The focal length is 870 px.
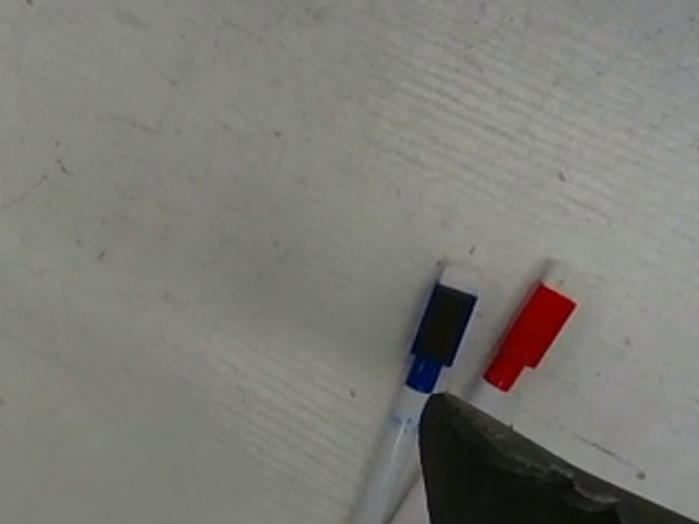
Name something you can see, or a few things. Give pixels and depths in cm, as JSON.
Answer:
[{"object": "red pen", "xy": [531, 337], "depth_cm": 26.5}, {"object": "dark-blue pen", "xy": [399, 460], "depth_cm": 28.0}]

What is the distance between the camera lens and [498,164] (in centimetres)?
27.4

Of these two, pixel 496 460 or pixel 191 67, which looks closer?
pixel 496 460

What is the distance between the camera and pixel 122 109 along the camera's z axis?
283 mm

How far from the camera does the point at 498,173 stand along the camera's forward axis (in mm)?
275

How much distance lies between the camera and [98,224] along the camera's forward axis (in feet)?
0.941

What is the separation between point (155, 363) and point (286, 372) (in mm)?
45

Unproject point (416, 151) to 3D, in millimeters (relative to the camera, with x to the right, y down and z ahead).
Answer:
(20, -34, 276)

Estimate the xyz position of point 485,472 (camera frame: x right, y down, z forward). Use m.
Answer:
(0.018, 0.029, 0.121)

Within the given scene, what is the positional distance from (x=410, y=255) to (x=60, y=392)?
0.129 metres

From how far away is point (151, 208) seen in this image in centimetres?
28.5

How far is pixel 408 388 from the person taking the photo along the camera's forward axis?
27.6 cm

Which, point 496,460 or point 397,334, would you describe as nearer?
point 496,460

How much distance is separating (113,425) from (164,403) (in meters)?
0.021

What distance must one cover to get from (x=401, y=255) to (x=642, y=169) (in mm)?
73

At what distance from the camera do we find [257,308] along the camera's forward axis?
0.930ft

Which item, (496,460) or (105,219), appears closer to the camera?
(496,460)

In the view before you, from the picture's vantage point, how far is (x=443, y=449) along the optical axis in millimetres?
142
